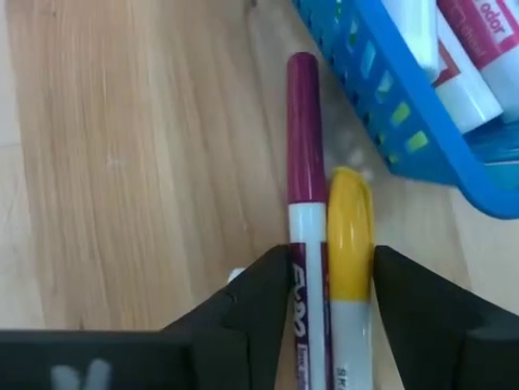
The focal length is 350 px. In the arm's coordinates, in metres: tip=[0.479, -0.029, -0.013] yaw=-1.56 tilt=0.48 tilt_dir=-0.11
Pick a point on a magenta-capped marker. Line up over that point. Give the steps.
Magenta-capped marker: at (306, 151)
Going straight down, the gripper lands at: (331, 257)
Error right in the image ≈ -0.010 m
Error up in the image ≈ 0.030 m
Image right, in the arm's axes = (cos(yaw), sin(yaw)) = (cos(-1.56), sin(-1.56)) = (0.011, -1.000)
Image up, in the arm's axes = (-sin(yaw), cos(yaw)) = (1.000, 0.011)
Move = error right · image right + error up · image up = -0.010 · (0.011, -1.000) + 0.030 · (1.000, 0.011) = (0.030, 0.010) m
New position = tip + move = (0.479, -0.029) + (0.030, 0.010) = (0.509, -0.019) m
Length of the move = √(0.030² + 0.010²) = 0.032 m
Lined up before the move (within 0.02 m)? 0.032 ≥ 0.02, so no
